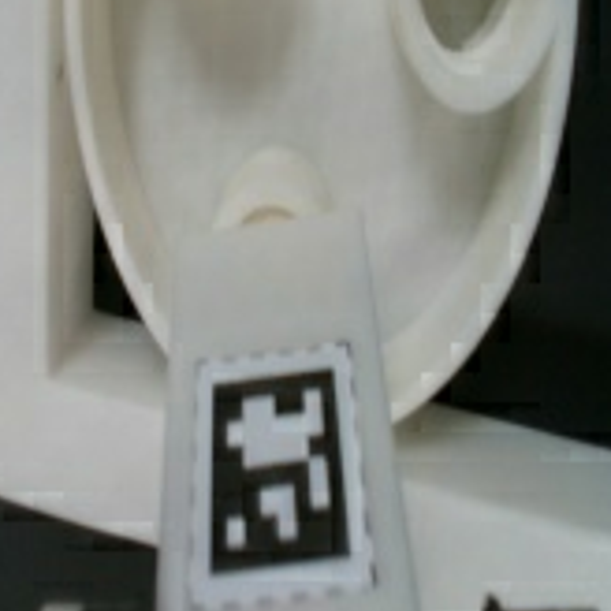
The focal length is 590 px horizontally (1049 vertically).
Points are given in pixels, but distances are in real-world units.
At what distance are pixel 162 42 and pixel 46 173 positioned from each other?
3.1 centimetres

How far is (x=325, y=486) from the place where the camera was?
0.237ft

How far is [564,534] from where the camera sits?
13.6cm

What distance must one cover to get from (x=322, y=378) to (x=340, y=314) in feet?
0.06

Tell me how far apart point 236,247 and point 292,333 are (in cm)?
1.6

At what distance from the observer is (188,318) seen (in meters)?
0.10

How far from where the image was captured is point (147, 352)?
151 mm

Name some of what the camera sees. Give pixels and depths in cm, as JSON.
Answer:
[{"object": "seat", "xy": [266, 76], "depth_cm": 14.0}, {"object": "leg", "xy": [277, 448], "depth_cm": 7.5}]

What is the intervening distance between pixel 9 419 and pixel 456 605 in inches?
4.24

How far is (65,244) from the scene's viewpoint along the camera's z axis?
5.40 inches

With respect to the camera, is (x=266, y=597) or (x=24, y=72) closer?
(x=266, y=597)

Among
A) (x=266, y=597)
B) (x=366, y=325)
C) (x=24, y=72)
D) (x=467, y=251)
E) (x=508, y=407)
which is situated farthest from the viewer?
(x=508, y=407)

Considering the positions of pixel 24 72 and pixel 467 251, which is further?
pixel 467 251

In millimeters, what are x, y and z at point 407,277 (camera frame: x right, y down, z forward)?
(25, -4, 146)

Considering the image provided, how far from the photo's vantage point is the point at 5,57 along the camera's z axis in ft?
0.40

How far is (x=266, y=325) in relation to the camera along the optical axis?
9.7 centimetres

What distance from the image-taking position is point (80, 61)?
12.0 centimetres

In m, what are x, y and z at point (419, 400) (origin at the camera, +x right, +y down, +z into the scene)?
(0.025, 0.012, 0.131)
